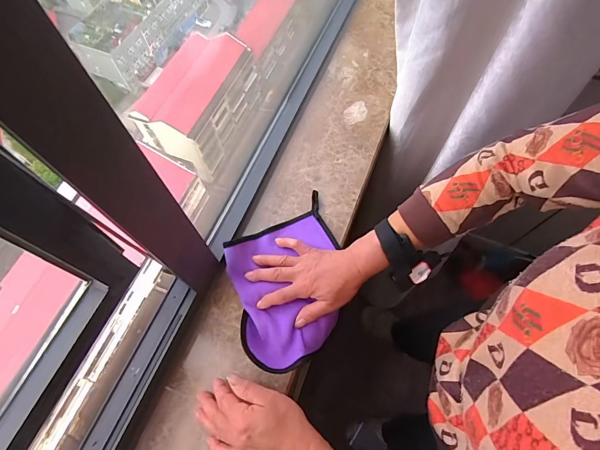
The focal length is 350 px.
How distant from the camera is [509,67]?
0.433 meters

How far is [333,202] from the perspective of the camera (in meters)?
0.580

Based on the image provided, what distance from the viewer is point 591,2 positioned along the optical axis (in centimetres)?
34.7

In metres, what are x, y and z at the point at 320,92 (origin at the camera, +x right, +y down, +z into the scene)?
(0.042, -0.266, 0.698)

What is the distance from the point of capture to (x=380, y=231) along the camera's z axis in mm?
456

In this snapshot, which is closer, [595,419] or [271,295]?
[595,419]

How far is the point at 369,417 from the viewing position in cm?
118.7

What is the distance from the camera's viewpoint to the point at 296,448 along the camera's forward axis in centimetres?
36.8

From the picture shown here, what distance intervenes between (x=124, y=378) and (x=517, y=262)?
1386 mm

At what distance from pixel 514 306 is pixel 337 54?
0.630 meters

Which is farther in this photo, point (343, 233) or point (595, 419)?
point (343, 233)

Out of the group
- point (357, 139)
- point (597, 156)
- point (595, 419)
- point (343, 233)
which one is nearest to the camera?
point (595, 419)

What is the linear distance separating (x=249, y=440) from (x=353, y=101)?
585 millimetres

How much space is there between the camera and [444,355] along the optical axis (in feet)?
1.511

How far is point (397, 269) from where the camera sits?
0.452 m

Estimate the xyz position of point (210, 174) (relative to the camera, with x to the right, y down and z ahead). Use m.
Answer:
(-0.199, -0.113, 0.769)

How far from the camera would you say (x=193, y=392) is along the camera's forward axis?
0.465 meters

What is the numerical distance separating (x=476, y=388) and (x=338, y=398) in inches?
39.42

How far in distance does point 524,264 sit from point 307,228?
1.172m

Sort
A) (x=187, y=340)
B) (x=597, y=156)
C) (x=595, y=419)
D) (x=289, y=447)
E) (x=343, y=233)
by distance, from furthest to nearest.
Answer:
(x=343, y=233) → (x=187, y=340) → (x=289, y=447) → (x=597, y=156) → (x=595, y=419)

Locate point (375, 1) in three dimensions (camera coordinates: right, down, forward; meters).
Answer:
(0.176, -0.522, 0.807)

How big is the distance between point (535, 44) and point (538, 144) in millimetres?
139

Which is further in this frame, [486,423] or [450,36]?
[450,36]
